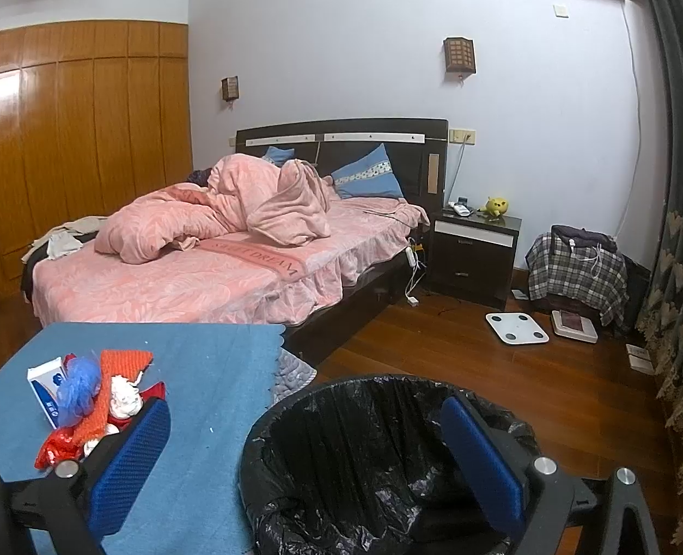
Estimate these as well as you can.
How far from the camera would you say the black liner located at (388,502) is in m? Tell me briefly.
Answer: About 0.41 m from the camera.
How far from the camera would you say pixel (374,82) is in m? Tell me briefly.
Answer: About 2.12 m from the camera.
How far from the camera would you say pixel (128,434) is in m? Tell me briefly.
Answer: About 0.08 m from the camera.
